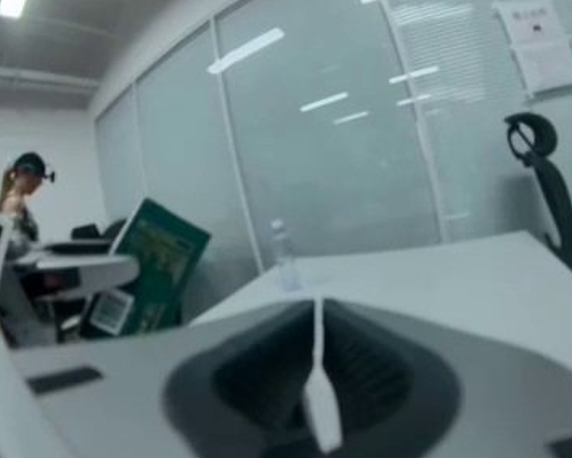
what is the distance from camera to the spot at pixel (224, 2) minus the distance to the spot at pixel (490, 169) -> Depth-wise, the spot at pixel (224, 2) exceeds the spot at pixel (490, 169) by 16.7 in.
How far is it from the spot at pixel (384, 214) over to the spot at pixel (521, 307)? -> The vector from the spot at pixel (384, 214) to the spot at pixel (521, 307) has a length of 31.4 in.
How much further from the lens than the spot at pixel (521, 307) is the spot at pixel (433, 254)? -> The depth gap between the spot at pixel (521, 307) and the farther spot at pixel (433, 254) is 14.9 in.
